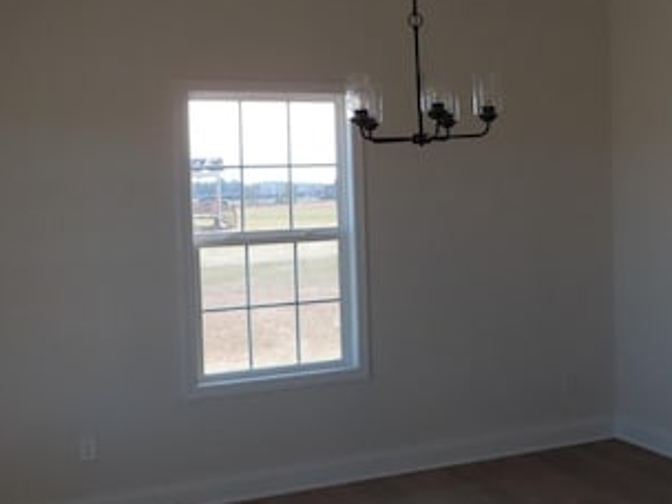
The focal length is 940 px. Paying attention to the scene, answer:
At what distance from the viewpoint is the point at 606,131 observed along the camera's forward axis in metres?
5.56

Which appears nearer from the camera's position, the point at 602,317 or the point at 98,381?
the point at 98,381

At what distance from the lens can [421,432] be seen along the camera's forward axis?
5.30 m

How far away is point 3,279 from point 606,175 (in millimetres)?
3363

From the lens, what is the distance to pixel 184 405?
15.9ft

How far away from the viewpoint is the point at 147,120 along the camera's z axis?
15.3ft

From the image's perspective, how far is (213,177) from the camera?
488 centimetres

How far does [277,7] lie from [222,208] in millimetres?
1071

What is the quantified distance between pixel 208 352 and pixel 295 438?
64cm

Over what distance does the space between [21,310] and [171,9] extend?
5.19 feet

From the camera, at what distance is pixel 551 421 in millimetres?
5568

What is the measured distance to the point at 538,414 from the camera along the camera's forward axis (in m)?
5.54

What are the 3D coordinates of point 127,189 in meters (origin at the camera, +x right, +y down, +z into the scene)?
(-0.98, -0.31, 4.67)

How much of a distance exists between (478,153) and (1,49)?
2.49 m

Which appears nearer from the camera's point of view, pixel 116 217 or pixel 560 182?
pixel 116 217

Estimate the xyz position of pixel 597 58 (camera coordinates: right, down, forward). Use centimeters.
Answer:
(158, -117, 552)

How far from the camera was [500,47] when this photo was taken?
5.32 m

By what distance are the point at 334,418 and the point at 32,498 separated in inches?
58.8

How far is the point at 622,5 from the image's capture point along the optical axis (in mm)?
5406

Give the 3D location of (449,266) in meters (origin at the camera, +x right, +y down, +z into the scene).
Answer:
(0.65, 0.08, 5.30)
